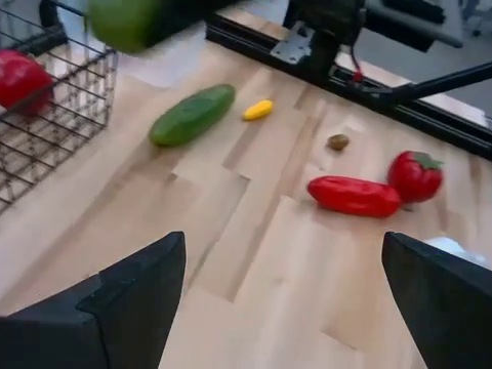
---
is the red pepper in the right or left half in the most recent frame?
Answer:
Right.
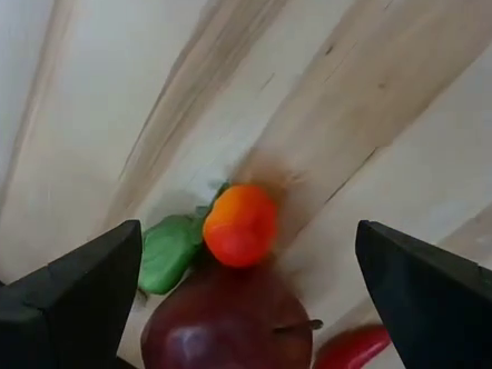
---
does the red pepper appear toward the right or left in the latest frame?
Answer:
Right.
